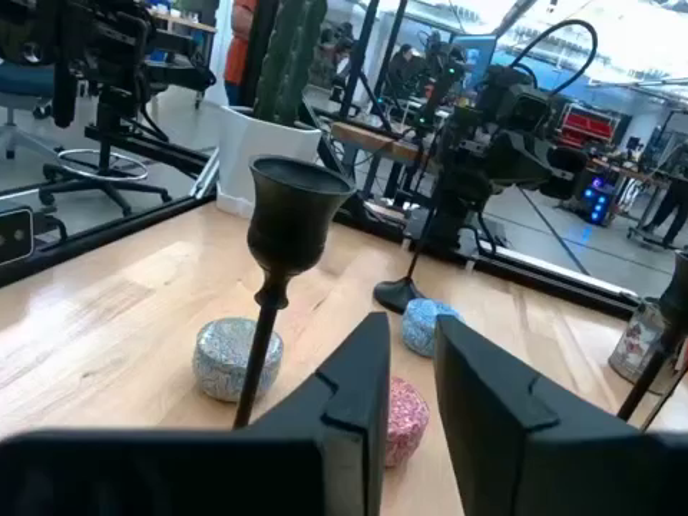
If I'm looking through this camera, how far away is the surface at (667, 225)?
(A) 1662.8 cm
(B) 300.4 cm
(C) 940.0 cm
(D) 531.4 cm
(D) 531.4 cm
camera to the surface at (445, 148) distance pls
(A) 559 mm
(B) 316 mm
(A) 559 mm
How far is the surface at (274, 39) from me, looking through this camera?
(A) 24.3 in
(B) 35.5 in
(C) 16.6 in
(A) 24.3 in
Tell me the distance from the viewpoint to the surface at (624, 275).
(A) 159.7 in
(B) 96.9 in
(A) 159.7 in
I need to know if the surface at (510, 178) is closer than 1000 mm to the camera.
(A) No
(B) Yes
(B) Yes
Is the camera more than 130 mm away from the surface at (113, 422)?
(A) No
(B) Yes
(B) Yes
